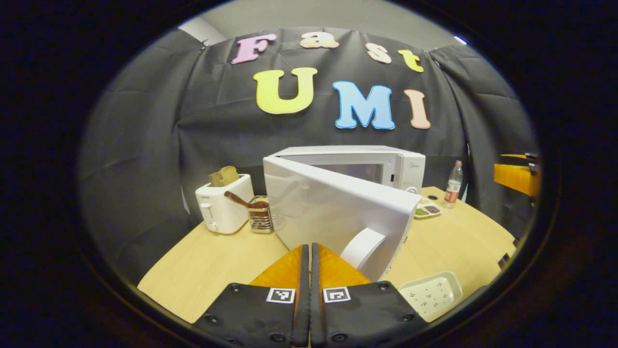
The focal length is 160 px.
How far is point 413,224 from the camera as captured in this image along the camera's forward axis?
0.45 metres

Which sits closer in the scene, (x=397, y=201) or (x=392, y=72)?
(x=397, y=201)

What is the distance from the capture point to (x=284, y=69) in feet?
2.18

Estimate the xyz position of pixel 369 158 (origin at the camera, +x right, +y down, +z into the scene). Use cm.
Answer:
(15.9, -5.6, 38.1)

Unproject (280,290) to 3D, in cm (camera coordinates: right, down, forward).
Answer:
(-1.7, 7.3, 6.4)

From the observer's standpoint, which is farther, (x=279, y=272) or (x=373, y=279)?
(x=373, y=279)

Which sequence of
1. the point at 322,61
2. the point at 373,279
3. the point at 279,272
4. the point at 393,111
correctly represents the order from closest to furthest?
the point at 279,272 < the point at 373,279 < the point at 322,61 < the point at 393,111

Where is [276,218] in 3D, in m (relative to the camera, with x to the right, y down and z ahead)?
(-0.084, 0.119, 0.379)

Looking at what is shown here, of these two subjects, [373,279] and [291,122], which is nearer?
[373,279]

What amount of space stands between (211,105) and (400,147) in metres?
1.14

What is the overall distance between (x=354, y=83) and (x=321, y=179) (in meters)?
0.84

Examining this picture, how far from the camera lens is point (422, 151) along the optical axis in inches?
31.04

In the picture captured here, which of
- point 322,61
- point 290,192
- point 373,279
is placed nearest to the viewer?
point 373,279

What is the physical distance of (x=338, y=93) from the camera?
72.4 cm

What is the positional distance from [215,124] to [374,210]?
877mm

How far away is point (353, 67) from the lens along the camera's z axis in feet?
2.21

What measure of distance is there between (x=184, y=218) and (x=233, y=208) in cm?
53.7

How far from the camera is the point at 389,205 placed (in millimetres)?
111

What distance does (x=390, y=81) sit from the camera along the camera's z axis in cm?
69.7

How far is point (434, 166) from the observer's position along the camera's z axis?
0.79 m

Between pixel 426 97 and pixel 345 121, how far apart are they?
27.45 inches

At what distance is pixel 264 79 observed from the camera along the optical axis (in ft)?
2.19

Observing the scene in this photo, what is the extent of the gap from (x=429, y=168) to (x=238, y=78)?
1.35m
